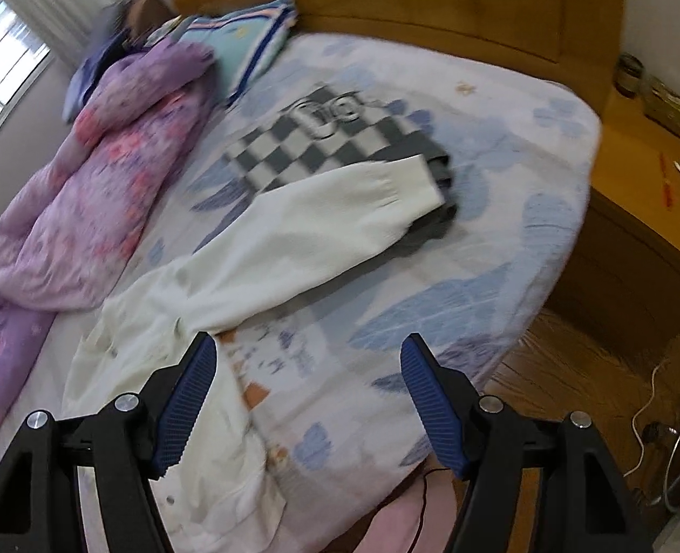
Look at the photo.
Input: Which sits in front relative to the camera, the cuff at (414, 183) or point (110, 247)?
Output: cuff at (414, 183)
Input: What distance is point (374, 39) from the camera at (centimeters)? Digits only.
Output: 71.7
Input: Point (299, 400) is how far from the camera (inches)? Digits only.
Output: 18.9
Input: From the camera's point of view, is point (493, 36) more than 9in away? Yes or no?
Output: yes
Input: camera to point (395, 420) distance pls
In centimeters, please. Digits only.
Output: 43.2
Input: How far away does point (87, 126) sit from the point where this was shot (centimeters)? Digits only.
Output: 63.3
